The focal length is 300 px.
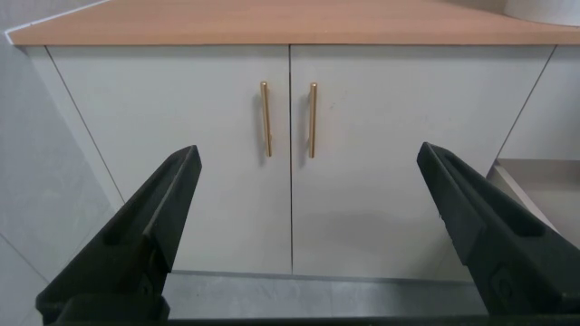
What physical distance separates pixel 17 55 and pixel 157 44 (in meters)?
0.237

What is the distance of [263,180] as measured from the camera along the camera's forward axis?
0.633 meters

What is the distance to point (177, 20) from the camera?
505mm

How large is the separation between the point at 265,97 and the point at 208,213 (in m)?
0.355

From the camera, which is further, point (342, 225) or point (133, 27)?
point (342, 225)

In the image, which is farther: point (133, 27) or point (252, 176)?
point (252, 176)

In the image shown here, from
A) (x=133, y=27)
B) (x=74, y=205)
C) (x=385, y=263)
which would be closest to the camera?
(x=133, y=27)

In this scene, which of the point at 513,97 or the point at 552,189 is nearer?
the point at 513,97

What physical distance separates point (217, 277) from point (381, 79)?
791 millimetres

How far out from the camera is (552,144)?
1.786 ft

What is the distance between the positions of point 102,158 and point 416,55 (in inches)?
24.69

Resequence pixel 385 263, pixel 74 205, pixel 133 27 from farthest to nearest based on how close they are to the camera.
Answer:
pixel 385 263 > pixel 74 205 > pixel 133 27

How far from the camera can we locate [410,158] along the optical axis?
57.5 cm

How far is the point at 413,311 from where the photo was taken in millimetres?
855

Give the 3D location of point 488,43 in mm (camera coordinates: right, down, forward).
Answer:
(293, -186, 424)

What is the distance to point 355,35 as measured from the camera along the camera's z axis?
42.8cm

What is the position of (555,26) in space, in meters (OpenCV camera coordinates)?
(0.398, -0.214, 0.430)

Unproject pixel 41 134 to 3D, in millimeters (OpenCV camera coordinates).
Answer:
(-441, -63, 519)

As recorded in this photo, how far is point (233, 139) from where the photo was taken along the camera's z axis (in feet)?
1.862

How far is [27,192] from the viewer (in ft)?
1.649

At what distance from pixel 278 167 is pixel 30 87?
0.457 metres

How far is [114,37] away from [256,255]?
0.599 metres

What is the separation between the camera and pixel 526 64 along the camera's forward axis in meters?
0.451
